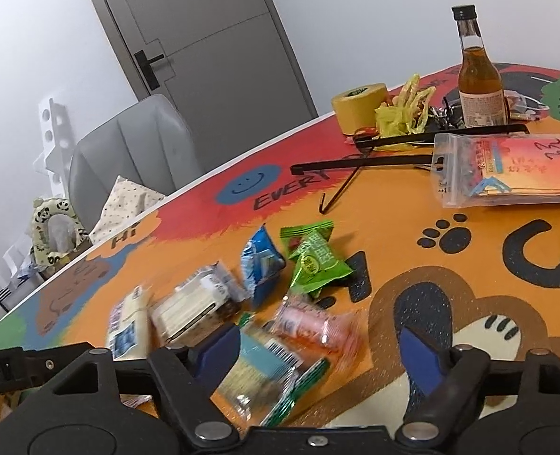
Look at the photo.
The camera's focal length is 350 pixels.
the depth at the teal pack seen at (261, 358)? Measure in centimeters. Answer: 19.4 centimeters.
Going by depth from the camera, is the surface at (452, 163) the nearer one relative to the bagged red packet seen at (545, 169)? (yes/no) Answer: No.
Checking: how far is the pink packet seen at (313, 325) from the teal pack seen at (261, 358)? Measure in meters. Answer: 0.036 meters.
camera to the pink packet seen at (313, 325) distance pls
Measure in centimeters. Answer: 19.8 centimeters.
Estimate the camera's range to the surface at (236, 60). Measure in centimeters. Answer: 180.6 centimeters.
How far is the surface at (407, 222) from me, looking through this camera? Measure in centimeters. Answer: 27.4 centimeters.
